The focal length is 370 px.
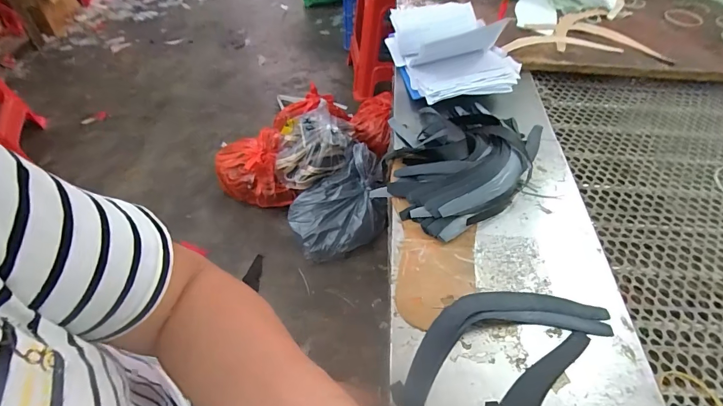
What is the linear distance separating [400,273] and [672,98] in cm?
61.0

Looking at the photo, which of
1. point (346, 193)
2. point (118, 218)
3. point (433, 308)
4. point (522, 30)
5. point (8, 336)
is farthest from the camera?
point (346, 193)

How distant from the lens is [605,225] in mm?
467

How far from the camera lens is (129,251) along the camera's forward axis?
0.23 meters

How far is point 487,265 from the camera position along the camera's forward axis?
399 mm

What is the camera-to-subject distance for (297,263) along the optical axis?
1.21 m

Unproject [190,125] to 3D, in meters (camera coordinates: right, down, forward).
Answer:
(-0.777, -0.351, 1.701)

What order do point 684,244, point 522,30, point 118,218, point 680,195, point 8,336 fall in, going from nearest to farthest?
point 8,336, point 118,218, point 684,244, point 680,195, point 522,30

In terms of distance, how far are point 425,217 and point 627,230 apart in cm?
26.0

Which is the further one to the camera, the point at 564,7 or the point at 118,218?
the point at 564,7

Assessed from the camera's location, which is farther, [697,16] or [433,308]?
[697,16]

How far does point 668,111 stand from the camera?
0.62 meters

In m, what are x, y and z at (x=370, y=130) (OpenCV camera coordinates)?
(0.033, -0.278, 1.430)

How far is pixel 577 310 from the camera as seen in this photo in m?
0.37

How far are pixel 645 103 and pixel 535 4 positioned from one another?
32.2 centimetres

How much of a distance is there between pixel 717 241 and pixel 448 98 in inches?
15.00

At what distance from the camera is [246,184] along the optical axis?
1.28 meters

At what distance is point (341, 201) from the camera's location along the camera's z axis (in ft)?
3.98

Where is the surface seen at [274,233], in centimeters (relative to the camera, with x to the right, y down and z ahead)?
(-30.4, 10.6, 131.5)

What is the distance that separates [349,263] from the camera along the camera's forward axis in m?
1.23

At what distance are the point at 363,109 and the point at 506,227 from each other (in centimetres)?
113.4

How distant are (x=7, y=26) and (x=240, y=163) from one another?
1492 millimetres

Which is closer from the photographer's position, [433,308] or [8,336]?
[8,336]
